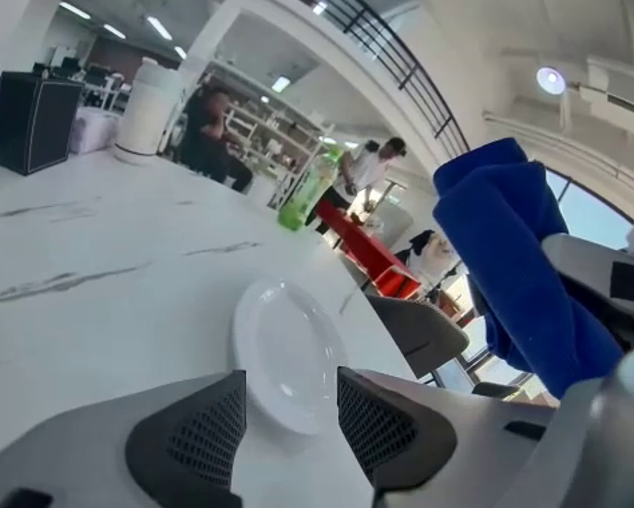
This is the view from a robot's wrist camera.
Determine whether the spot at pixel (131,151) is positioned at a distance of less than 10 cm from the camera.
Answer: Nope.
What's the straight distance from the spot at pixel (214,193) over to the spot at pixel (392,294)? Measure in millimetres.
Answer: 1875 mm.
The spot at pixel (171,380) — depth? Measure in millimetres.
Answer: 96 mm.
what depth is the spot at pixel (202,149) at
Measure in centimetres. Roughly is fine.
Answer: 162 cm.
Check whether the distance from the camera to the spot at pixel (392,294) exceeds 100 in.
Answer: Nope.
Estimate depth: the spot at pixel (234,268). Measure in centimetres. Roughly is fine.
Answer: 24 cm.
